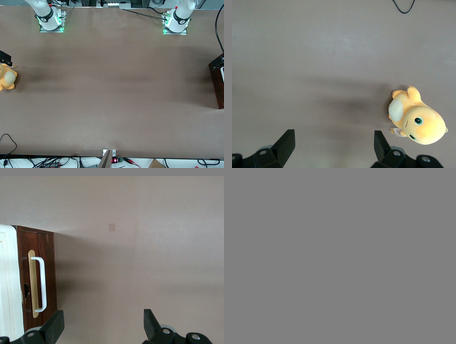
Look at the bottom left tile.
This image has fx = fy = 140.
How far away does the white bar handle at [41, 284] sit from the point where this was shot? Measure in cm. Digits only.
40.7
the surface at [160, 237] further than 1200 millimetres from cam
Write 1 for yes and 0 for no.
0
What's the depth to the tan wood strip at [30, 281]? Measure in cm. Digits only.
39.3
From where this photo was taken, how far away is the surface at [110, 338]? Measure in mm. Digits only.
597
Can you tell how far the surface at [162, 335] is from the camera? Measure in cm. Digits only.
9.9
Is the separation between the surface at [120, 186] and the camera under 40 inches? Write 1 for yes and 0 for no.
1
